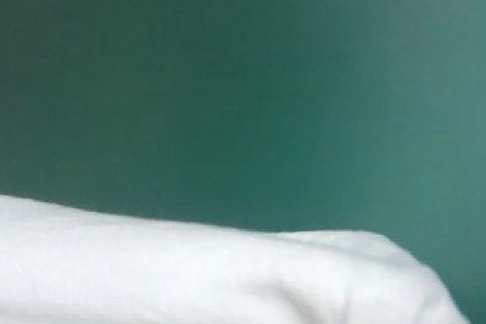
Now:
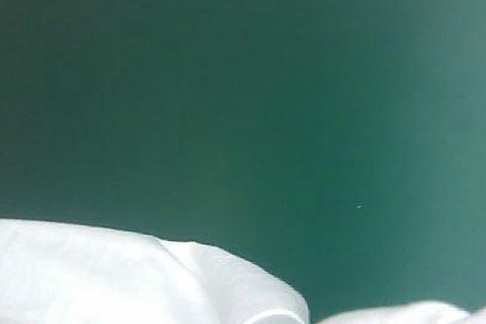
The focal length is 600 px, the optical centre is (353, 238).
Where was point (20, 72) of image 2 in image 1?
out of view
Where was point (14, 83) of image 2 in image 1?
out of view
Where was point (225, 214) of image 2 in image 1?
out of view
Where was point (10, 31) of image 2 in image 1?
out of view
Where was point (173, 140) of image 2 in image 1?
out of view
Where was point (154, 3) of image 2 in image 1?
out of view
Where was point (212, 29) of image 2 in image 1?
out of view
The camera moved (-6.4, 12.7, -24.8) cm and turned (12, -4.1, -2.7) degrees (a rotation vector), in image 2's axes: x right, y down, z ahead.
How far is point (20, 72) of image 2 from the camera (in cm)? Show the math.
In image 1: out of view, so can't triangulate
Depth by eye ≈ 56.1 cm
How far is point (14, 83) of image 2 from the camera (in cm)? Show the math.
In image 1: out of view, so can't triangulate
Depth by eye ≈ 55.7 cm
